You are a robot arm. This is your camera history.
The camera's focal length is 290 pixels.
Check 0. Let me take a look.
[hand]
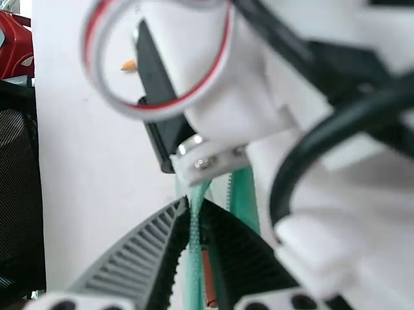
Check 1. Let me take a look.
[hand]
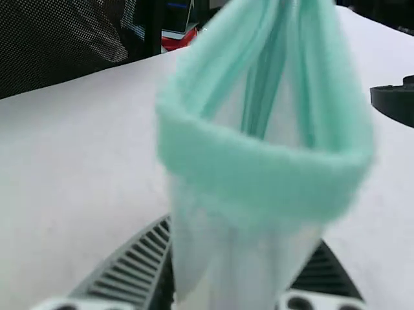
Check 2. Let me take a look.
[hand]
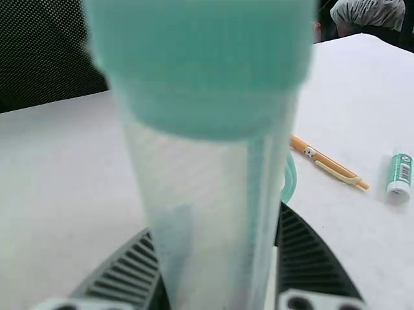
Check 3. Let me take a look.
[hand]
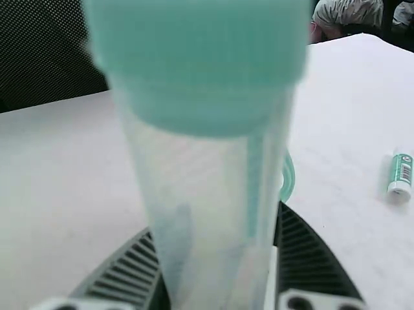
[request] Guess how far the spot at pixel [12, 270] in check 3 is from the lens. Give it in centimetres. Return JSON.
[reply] {"answer_cm": 25.2}
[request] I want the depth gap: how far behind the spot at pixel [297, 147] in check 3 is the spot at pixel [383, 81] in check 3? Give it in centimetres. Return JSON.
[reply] {"answer_cm": 10.2}
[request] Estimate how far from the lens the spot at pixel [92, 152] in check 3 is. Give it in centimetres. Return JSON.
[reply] {"answer_cm": 36.0}
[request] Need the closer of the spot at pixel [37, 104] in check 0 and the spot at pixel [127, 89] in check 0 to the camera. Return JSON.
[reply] {"answer": "spot at pixel [127, 89] in check 0"}
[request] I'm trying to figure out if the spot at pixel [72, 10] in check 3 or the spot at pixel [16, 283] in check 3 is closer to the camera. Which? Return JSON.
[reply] {"answer": "spot at pixel [16, 283] in check 3"}
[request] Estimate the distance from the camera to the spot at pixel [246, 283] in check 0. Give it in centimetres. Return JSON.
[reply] {"answer_cm": 8.4}
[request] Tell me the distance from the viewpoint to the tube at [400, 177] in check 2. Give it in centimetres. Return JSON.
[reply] {"answer_cm": 29.4}
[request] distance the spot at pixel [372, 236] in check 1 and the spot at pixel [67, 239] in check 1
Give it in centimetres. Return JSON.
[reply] {"answer_cm": 27.7}
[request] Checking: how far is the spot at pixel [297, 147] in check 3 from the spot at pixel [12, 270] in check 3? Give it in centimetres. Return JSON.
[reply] {"answer_cm": 31.3}
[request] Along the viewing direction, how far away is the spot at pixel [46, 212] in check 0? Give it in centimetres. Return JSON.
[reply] {"answer_cm": 54.5}
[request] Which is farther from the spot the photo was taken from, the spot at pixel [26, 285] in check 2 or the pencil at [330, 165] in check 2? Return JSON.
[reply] {"answer": "pencil at [330, 165] in check 2"}
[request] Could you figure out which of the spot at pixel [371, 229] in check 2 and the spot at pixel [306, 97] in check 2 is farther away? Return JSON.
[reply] {"answer": "spot at pixel [306, 97] in check 2"}
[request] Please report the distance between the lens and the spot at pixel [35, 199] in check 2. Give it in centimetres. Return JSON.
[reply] {"answer_cm": 30.9}
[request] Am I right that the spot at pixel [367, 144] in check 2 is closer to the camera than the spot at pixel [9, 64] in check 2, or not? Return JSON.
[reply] {"answer": true}
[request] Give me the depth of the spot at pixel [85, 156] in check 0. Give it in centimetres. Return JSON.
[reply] {"answer_cm": 48.1}
